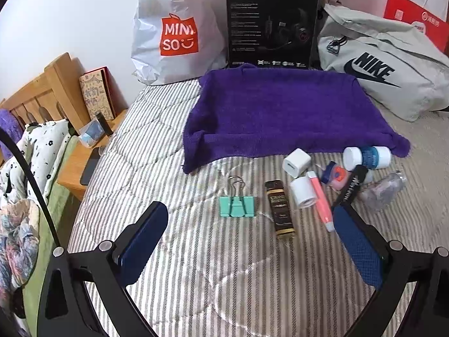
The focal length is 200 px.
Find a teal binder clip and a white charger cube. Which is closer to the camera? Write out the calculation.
Teal binder clip: pixel (238, 205), depth ~ 23.2 cm
White charger cube: pixel (297, 162), depth ~ 25.7 cm
Depths: 23.2 < 25.7
Closer to the camera: teal binder clip
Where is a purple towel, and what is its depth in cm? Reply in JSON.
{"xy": [249, 111], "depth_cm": 35.6}
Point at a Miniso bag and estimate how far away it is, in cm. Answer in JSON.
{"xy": [178, 40], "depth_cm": 33.8}
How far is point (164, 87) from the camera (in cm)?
43.4
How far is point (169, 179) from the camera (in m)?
0.267
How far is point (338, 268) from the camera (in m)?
0.180
